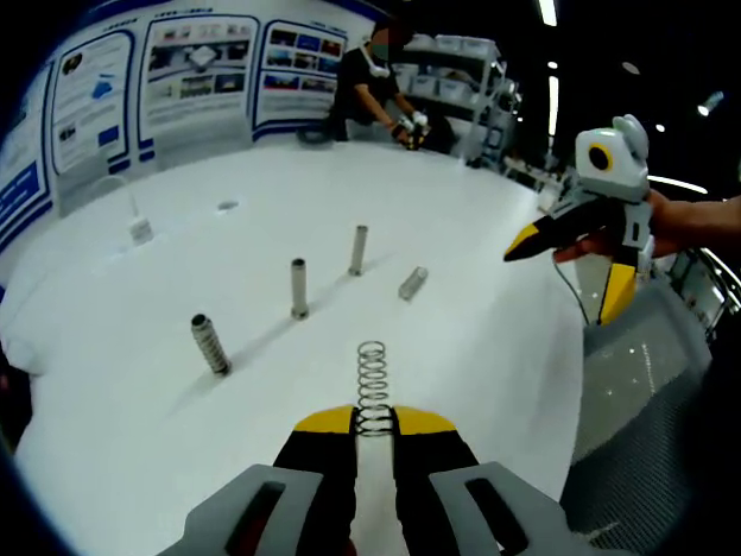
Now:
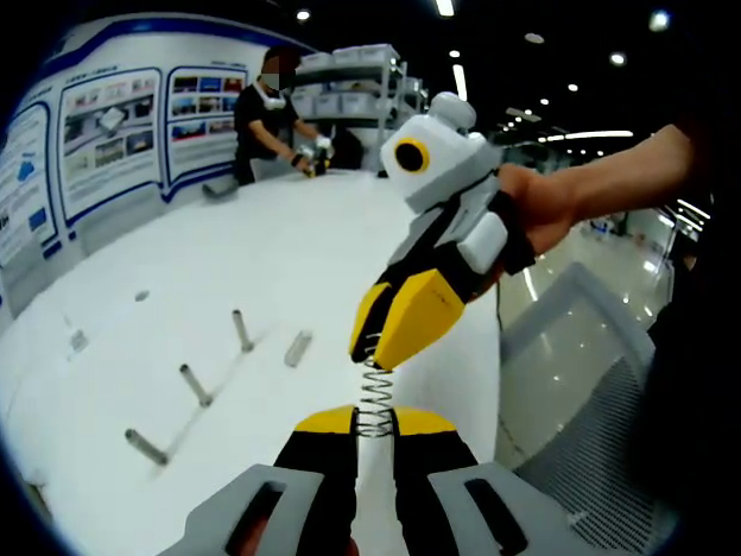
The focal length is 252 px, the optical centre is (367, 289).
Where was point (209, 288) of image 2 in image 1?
[310, 212]
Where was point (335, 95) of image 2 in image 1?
[433, 78]
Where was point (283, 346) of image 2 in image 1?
[395, 278]
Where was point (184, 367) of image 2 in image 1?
[297, 262]
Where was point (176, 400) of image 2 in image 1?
[258, 306]
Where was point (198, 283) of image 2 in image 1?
[297, 206]
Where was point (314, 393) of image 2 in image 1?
[428, 330]
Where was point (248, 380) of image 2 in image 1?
[355, 302]
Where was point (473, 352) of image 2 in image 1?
[565, 335]
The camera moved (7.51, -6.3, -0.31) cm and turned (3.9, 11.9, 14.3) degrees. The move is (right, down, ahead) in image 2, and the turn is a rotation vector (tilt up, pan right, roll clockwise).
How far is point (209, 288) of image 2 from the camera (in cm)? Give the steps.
Match in image 1: (310, 212)
Lens distortion: too large to triangulate
Estimated depth ≈ 38.2 cm
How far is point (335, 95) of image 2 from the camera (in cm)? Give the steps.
Match in image 1: (433, 78)
Lens distortion: too large to triangulate
Estimated depth ≈ 197.9 cm
